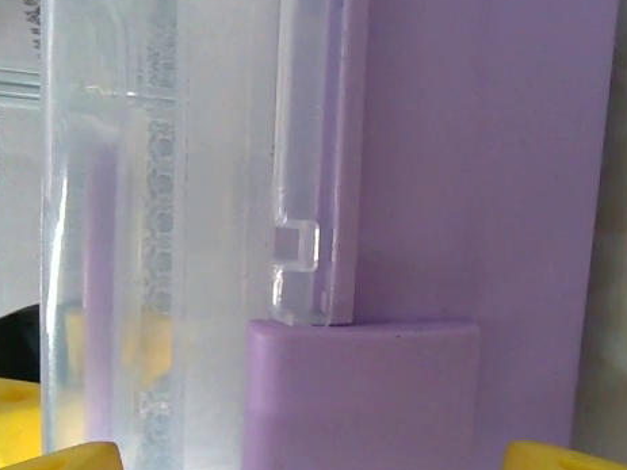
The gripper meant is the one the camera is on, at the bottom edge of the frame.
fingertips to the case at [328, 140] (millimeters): 58
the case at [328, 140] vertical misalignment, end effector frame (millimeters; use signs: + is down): -51
